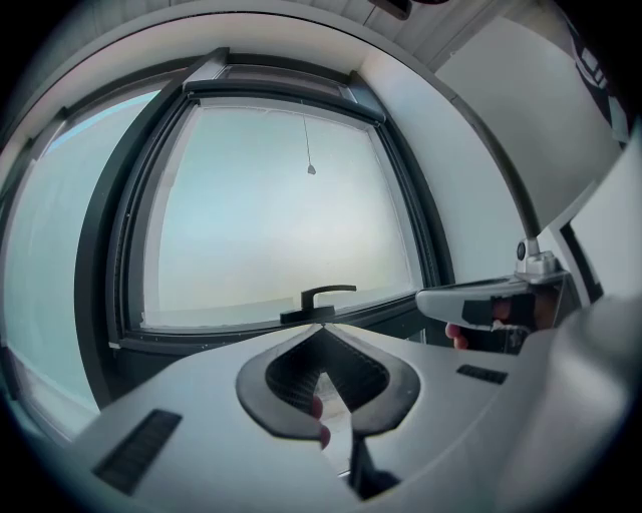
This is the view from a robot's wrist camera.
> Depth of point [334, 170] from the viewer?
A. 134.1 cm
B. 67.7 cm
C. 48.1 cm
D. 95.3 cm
C.
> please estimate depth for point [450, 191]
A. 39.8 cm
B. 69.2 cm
A.
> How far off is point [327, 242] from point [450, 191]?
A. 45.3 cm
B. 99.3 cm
A.
